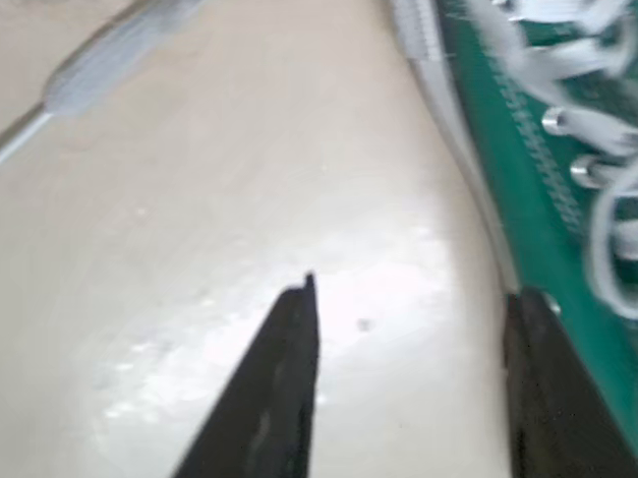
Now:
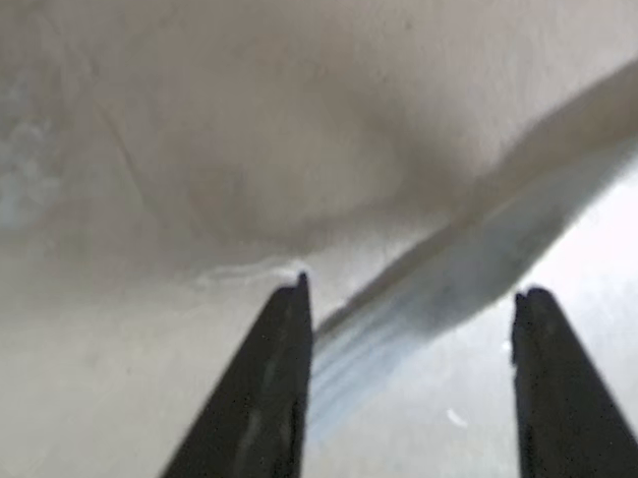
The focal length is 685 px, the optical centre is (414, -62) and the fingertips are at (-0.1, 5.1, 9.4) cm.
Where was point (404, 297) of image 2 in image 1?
[149, 8]
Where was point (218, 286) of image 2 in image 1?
[30, 4]
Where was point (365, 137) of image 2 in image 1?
out of view
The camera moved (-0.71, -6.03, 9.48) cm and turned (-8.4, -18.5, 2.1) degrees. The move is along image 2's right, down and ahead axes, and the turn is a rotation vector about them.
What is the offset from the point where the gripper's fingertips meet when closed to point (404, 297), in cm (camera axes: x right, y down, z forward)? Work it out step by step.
Same point in image 1: (149, 8)
Lens distortion: small
Corrected for the turn = (149, 8) rotated by (8.4, 18.5, -2.1) degrees = (384, -90)
Shift in y = -90 - 297 = -387 px
Pixels from centre = -90 - (-62) = -28 px
Depth = (focal length · move down - pixels from centre · move ahead) / shift = (685 · (-6.03) - (-28) · 9.48) / (-387) = (-4130.55 - (-265.44)) / (-387) = -3865.11 / (-387) = 10.0 cm
Right of the camera ≈ -0.1 cm
Down from the camera ≈ 4.9 cm
Offset = (right, down, depth) - fingertips = (-0.1, 4.9, 10.0) - (-0.1, 5.1, 9.4) = (0.0, -0.2, 0.6) cm
If I closed now, would that point be between the fingertips? maybe
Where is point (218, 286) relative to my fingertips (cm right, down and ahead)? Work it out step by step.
Same point in image 1: (30, 4)
Lens distortion: small
Corrected for the turn = (30, 4) rotated by (8.4, 18.5, -2.1) degrees = (285, -91)
Shift in y = -91 - 286 = -377 px
Pixels from centre = -91 - (-62) = -29 px
Depth = (focal length · move down - pixels from centre · move ahead) / shift = (685 · (-6.03) - (-29) · 9.48) / (-377) = (-4130.55 - (-274.92)) / (-377) = -3855.63 / (-377) = 10.2 cm
Right of the camera ≈ -2.9 cm
Down from the camera ≈ 4.9 cm
Offset = (right, down, depth) - fingertips = (-2.9, 4.9, 10.2) - (-0.1, 5.1, 9.4) = (-2.8, -0.2, 0.8) cm
If I closed now, would that point be between the fingertips? maybe
